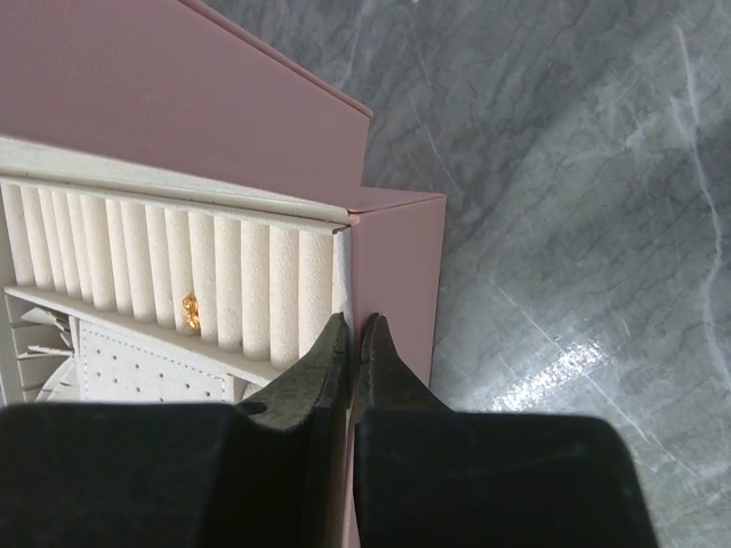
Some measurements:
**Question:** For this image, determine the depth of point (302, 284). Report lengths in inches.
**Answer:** about 6.7 in

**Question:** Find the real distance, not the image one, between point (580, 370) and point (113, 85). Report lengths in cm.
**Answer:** about 18.5 cm

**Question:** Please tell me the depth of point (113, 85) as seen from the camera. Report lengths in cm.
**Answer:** about 8.7 cm

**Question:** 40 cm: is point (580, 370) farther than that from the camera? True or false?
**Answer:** false

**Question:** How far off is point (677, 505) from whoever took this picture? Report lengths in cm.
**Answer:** about 17.8 cm

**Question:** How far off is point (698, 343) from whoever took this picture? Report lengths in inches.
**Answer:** about 6.4 in

